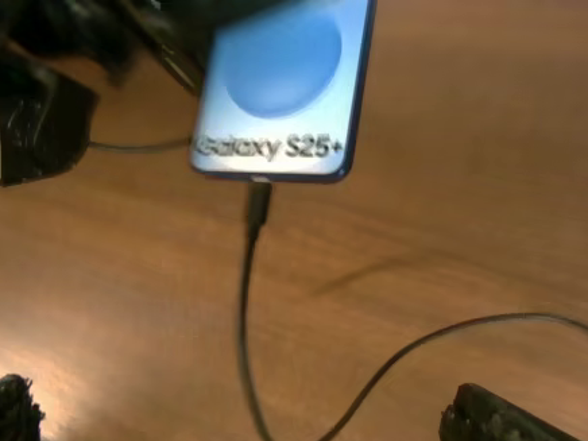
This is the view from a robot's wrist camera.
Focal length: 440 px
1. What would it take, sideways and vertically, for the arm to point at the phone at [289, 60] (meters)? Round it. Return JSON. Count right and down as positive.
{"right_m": 0.02, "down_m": -0.06}
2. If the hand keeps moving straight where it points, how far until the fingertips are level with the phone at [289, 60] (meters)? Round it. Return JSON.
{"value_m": 0.14}
